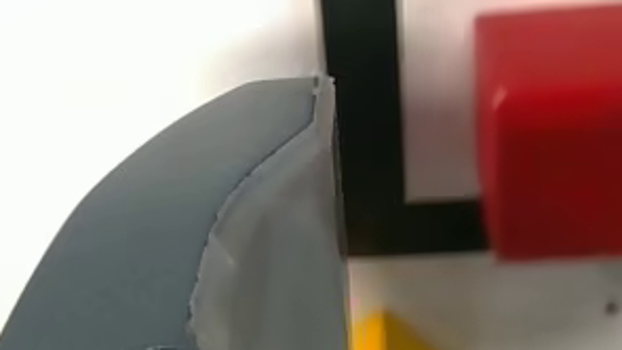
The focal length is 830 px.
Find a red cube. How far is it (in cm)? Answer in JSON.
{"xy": [597, 98], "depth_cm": 15.0}
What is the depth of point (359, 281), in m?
0.223
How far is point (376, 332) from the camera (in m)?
0.224
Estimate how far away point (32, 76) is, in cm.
19.4
